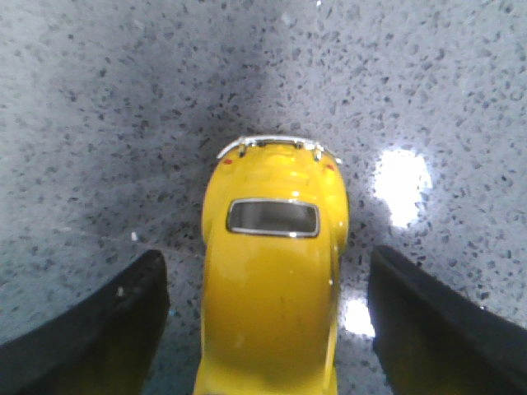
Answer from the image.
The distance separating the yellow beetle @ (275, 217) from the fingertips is 2 centimetres.
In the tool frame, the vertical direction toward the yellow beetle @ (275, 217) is up.
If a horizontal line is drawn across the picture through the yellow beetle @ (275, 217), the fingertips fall below it.
